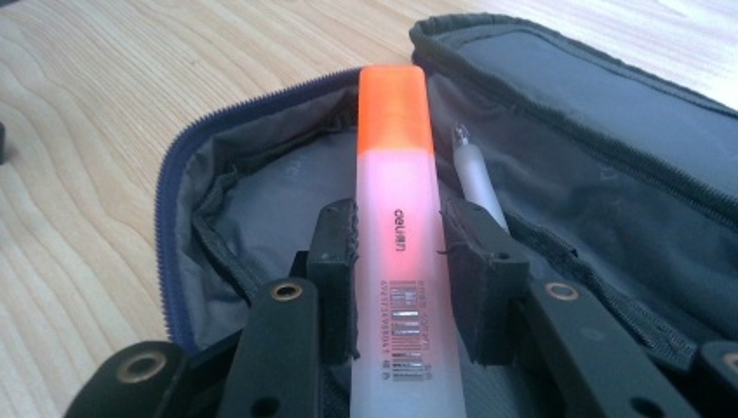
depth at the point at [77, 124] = 0.208 metres.
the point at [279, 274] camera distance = 0.136 metres.
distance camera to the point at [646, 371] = 0.051 metres.
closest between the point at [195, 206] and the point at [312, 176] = The point at [195, 206].
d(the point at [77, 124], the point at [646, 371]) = 0.262 metres.
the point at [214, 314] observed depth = 0.116 metres.
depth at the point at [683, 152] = 0.125 metres.
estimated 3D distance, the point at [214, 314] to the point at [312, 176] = 0.071 metres.
